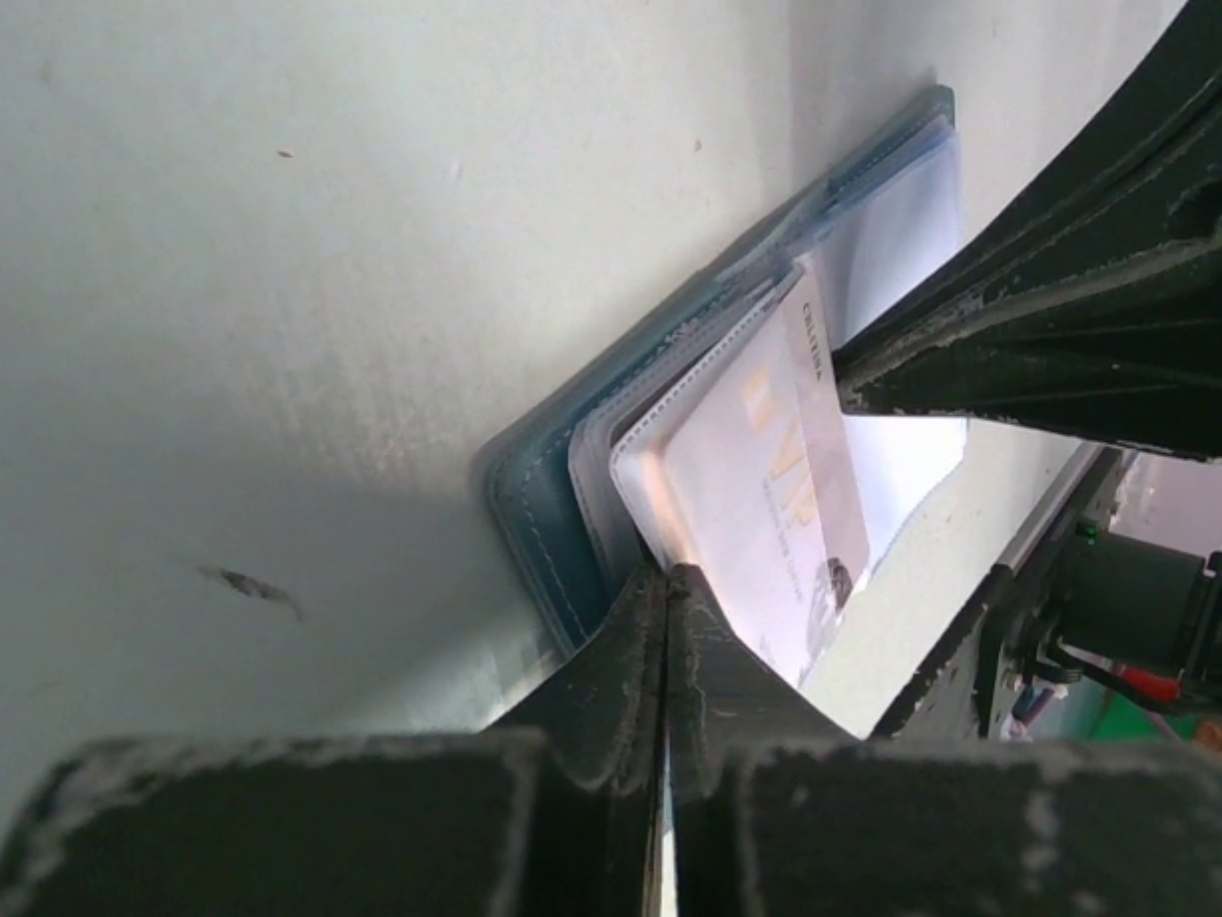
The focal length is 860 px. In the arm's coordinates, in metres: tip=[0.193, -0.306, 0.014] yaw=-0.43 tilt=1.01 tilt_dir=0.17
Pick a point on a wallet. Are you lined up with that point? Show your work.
Wallet: at (529, 509)
Going straight down, the gripper lands at: (622, 566)
Error right in the picture ≈ -0.027 m
Error up in the picture ≈ 0.023 m
Picture right, in the arm's axes = (cos(yaw), sin(yaw)) = (cos(-0.43), sin(-0.43)) = (0.909, -0.417)
Picture up, in the arm's axes = (-sin(yaw), cos(yaw)) = (0.417, 0.909)
Move = error right × picture right + error up × picture up = -0.027 × (0.909, -0.417) + 0.023 × (0.417, 0.909) = (-0.015, 0.032) m
New position = tip + move = (0.193, -0.306) + (-0.015, 0.032) = (0.178, -0.274) m
Length of the move = √((-0.015)² + 0.032²) = 0.035 m
Lined up (within 0.02 m)? 0.035 ≥ 0.02, so no
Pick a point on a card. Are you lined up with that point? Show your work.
Card: at (764, 469)
Going straight down, the gripper lands at: (622, 566)
Error right in the picture ≈ 0.028 m
Error up in the picture ≈ 0.013 m
Picture right, in the arm's axes = (cos(yaw), sin(yaw)) = (cos(-0.43), sin(-0.43)) = (0.909, -0.417)
Picture up, in the arm's axes = (-sin(yaw), cos(yaw)) = (0.417, 0.909)
Move = error right × picture right + error up × picture up = 0.028 × (0.909, -0.417) + 0.013 × (0.417, 0.909) = (0.031, 0.000) m
New position = tip + move = (0.193, -0.306) + (0.031, 0.000) = (0.224, -0.306) m
Length of the move = √(0.031² + 0.000²) = 0.031 m
Lined up (within 0.02 m)? 0.031 ≥ 0.02, so no
